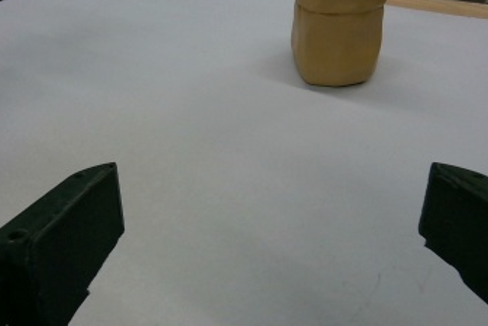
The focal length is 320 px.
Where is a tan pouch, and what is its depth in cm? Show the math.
Location: (336, 34)
Opposite edges: (293, 29), (381, 35)
Span in pixels = sqrt((381 - 293)^2 + (35 - 29)^2) = 88 px
Real span: about 6.5 cm
Distance from the camera = focal length * real span / span in pixels = 320 * 6.5 / 88 = 23.6 cm
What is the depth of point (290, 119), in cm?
23.3
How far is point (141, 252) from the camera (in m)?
0.168
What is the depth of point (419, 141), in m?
0.207
